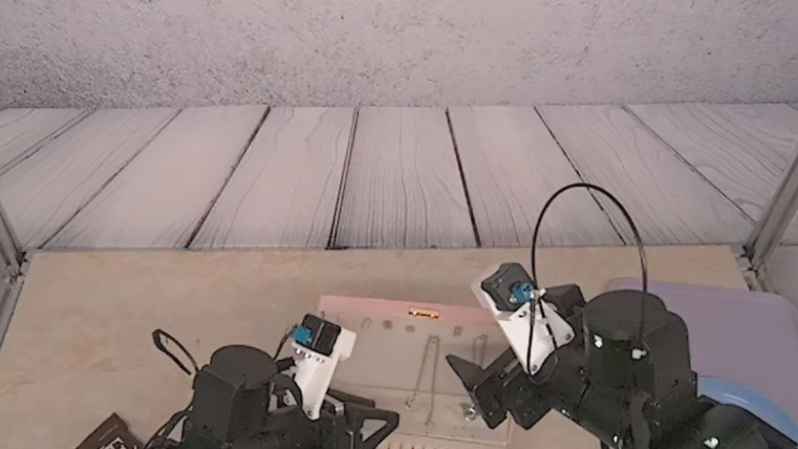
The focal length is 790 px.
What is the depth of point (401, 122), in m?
1.098
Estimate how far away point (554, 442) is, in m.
1.023
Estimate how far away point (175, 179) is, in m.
1.166
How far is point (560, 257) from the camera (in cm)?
124.2
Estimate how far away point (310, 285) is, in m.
1.199
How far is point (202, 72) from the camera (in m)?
1.041
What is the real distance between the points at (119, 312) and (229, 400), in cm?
59.1
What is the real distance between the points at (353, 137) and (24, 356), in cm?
55.8
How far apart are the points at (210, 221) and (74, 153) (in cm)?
22.1
